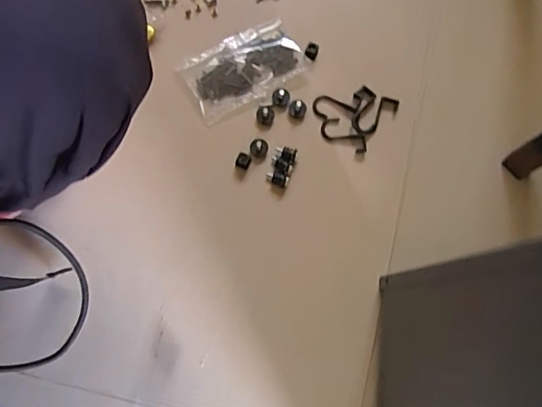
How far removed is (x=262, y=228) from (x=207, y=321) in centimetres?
11.8

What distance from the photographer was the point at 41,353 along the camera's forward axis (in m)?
0.510

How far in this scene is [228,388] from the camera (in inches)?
20.88

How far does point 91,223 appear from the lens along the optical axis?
0.538 metres

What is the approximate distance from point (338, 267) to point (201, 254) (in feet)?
0.500

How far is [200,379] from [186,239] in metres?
0.149

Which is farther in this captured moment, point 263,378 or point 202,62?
point 202,62

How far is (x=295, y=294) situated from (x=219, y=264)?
0.090 meters

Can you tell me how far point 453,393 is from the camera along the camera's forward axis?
0.515 meters

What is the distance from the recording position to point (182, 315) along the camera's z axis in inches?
21.47

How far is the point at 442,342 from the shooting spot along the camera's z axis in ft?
1.769

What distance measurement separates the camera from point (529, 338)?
0.508m

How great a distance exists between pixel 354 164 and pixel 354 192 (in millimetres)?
34

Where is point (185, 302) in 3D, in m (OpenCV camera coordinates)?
(-0.094, 0.108, 0.548)

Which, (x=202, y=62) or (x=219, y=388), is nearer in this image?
(x=219, y=388)

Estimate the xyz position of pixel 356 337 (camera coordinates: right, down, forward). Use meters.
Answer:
(0.092, 0.145, 0.542)

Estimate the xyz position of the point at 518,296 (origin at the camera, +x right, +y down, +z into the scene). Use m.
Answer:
(0.257, 0.097, 0.522)

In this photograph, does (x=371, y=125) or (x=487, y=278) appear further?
(x=371, y=125)

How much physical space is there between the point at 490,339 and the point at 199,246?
32.4cm

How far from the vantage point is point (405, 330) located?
1.825 feet

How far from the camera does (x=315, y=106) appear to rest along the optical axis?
0.594m
